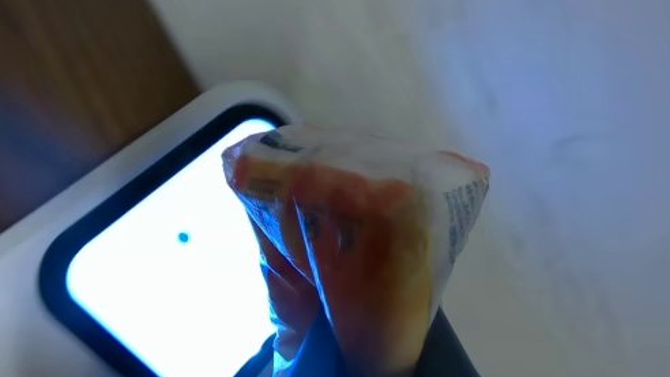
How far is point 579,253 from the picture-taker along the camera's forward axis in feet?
0.59

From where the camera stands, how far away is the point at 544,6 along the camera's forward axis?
0.15 m

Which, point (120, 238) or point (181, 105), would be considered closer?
point (120, 238)

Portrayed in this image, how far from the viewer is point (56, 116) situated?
18.6 cm

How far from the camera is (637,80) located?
0.14 m

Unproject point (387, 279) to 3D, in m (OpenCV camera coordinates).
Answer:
(0.008, 0.015, 0.071)

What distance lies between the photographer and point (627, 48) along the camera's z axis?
140 mm

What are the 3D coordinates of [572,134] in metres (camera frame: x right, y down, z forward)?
(0.090, -0.021, 0.161)

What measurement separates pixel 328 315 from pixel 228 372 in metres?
0.08

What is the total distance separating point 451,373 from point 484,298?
0.17 metres

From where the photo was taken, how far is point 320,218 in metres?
0.08

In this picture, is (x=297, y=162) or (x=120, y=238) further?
(x=120, y=238)

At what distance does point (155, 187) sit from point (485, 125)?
0.404ft

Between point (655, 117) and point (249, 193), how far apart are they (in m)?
0.14

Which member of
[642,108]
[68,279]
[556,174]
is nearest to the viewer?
[68,279]

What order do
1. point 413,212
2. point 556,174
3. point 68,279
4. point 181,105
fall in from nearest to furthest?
point 413,212
point 68,279
point 556,174
point 181,105

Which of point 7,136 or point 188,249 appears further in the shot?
point 7,136

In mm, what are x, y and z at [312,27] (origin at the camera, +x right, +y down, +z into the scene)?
(-9, -69, 189)

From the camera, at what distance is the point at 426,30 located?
0.552 ft

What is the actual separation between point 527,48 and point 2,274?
169 millimetres

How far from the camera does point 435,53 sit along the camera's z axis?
171mm

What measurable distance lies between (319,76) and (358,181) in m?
0.13

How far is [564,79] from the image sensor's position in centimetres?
15.4
